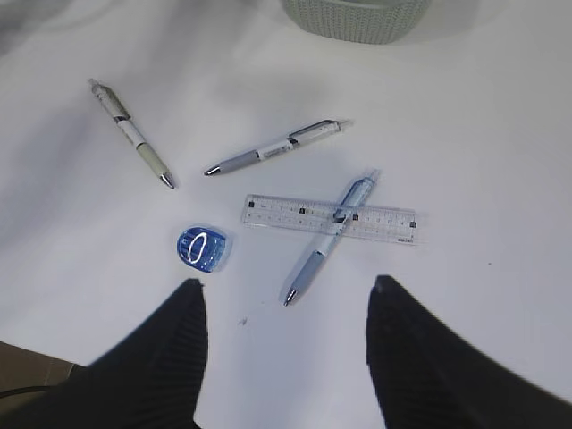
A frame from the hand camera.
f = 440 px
The blue pencil sharpener — depth, in inches?
15.5 in

So how long's the ruler, in inches?
6.4 in

Tell me how wide the blue pencil sharpener is. Give it in inches.
1.7 in

Could you tell me whether the ruler would fit into a gap 1.6 in wide? True or false?
true

Range to the ruler, in inches?
15.5 in

